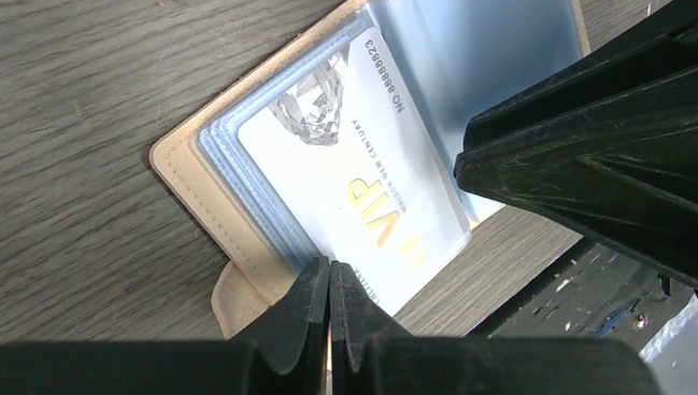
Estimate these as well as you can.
Depth reading at the spot at (210, 140)?

12.6 cm

the camera and the spot at (112, 231) less than 6.7 cm apart? Yes or no?

No

Work out how far the spot at (109, 61) is from the camera's viewpoint.

11.5 cm

